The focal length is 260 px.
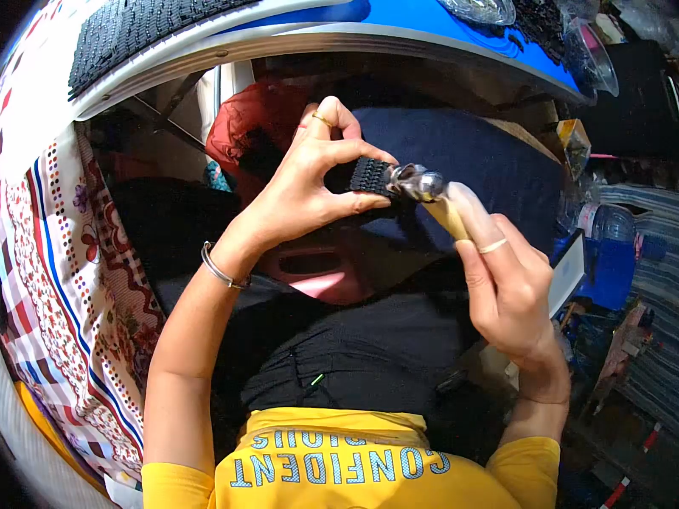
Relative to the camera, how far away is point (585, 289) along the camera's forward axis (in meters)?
0.693

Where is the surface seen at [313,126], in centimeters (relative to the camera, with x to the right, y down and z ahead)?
(-2.2, -10.1, 18.8)

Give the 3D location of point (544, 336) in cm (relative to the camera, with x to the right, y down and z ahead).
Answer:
(16.7, 6.8, 15.9)

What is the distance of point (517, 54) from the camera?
6.28 inches

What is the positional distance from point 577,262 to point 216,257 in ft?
3.645

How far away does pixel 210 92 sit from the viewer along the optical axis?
590 millimetres

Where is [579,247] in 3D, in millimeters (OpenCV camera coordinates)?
(888, -29, 669)

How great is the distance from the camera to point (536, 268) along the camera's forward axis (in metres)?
0.129

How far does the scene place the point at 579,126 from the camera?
0.565 meters

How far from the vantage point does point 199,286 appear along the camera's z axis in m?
0.223

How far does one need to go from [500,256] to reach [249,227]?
18.1cm

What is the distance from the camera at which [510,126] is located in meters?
0.235

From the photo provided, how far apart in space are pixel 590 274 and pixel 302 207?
1.159 m

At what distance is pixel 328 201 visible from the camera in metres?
0.196

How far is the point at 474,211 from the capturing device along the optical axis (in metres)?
0.142
